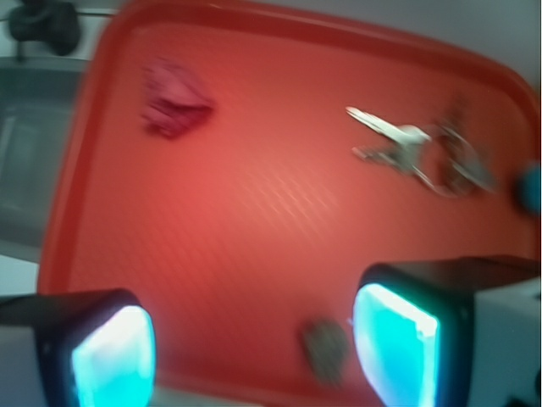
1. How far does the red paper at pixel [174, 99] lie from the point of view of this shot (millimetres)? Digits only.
209
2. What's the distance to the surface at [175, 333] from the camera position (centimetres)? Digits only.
20.4
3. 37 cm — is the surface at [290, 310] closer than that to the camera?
yes
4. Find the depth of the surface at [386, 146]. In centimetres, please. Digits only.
22.4
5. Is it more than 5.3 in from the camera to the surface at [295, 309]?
yes
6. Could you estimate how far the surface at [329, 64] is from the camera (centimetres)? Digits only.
23.3
